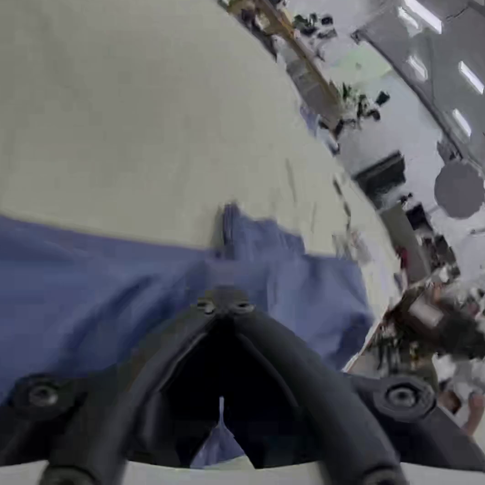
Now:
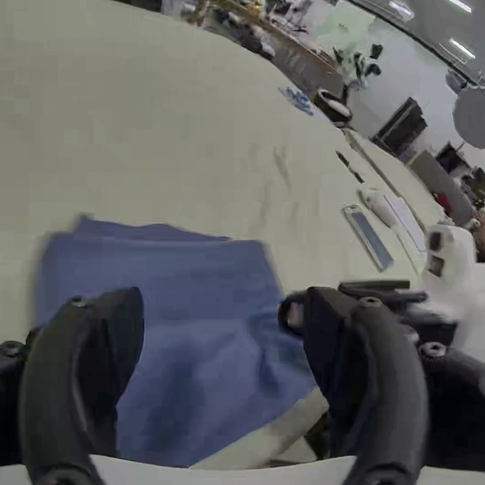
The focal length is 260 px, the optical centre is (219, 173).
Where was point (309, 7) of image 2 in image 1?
[333, 38]
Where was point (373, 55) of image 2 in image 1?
[378, 101]
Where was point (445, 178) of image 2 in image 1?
[410, 234]
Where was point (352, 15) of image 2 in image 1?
[371, 58]
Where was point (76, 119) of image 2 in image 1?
[113, 51]
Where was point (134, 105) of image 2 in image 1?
[172, 63]
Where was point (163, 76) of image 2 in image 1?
[201, 47]
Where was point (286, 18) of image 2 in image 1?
[309, 40]
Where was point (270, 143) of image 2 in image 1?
[283, 149]
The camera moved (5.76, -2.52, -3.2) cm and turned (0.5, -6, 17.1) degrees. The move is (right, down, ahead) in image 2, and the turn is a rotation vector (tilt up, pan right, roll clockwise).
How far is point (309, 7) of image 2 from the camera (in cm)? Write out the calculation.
In image 1: (333, 38)
Lens distortion: too large to triangulate
Estimated depth ≈ 590.6 cm
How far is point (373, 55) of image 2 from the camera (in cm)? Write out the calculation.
In image 1: (378, 101)
Lens distortion: too large to triangulate
Estimated depth ≈ 354.6 cm
